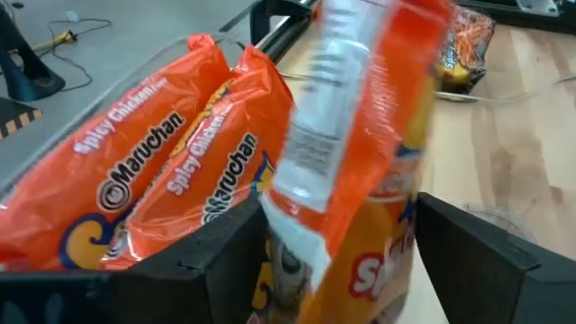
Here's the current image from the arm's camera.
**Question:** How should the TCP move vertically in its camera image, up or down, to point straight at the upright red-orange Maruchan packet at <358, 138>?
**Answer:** In the wrist camera image, pointing straight at the upright red-orange Maruchan packet at <358, 138> requires the gripper to move up.

